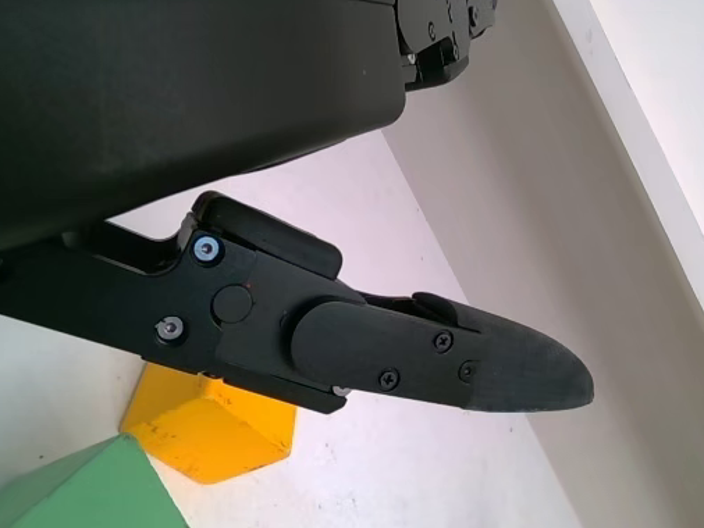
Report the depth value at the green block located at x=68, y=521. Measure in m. 0.127 metres
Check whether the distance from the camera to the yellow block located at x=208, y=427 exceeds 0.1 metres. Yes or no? yes
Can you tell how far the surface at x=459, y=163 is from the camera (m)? 0.598 metres
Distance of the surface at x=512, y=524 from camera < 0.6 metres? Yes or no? yes
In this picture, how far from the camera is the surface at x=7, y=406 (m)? 0.175 metres
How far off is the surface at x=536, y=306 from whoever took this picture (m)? 0.627 metres
